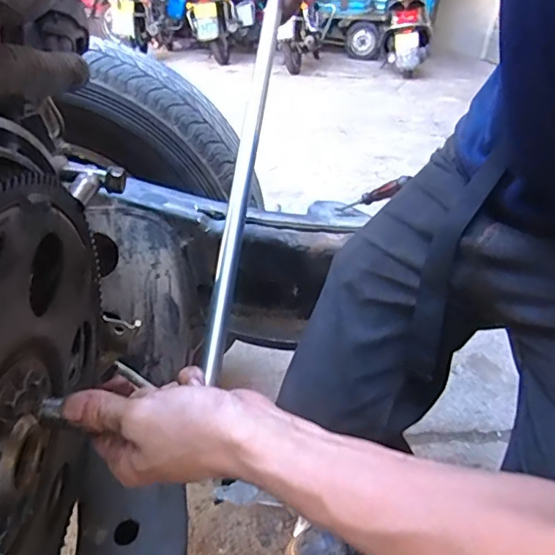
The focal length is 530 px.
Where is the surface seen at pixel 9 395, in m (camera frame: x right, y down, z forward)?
(-0.144, 0.063, 0.282)

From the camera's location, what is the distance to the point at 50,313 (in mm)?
328

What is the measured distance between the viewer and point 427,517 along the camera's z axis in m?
0.253

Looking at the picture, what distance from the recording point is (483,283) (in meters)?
0.450

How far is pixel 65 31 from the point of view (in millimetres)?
293

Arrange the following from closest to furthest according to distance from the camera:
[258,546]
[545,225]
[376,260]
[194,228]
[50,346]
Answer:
[50,346] < [545,225] < [376,260] < [194,228] < [258,546]

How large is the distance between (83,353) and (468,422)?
1.030 meters

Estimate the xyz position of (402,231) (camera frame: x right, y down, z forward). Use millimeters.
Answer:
(130, -49, 549)

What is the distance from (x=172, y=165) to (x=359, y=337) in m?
0.502

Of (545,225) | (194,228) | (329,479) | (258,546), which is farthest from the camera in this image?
(258,546)

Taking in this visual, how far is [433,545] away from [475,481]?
4.3 cm

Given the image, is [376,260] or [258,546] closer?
[376,260]

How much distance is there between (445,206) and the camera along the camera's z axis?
0.504 meters

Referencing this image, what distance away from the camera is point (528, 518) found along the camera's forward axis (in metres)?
0.243

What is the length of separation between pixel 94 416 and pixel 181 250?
32.5 cm

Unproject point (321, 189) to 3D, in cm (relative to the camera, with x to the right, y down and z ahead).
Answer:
(24.0, -48.6, 289.9)

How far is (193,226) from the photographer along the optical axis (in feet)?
2.041

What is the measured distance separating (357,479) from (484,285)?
24.1 centimetres

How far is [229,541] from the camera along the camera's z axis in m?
0.924

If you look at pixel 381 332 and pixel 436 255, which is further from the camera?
pixel 381 332

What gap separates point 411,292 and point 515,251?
120mm

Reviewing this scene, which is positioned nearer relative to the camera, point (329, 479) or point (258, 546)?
point (329, 479)

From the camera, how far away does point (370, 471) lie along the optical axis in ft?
0.918
